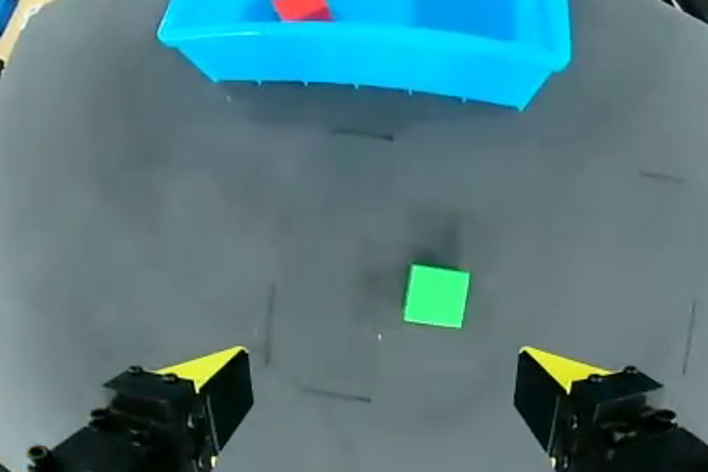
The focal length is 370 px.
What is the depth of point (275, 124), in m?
0.221
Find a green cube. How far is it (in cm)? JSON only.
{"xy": [437, 294], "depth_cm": 18.0}
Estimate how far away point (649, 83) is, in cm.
21.8
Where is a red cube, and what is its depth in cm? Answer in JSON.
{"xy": [301, 0], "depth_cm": 19.8}
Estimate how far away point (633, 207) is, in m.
0.209
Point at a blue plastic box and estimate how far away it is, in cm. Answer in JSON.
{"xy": [369, 62], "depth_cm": 18.7}
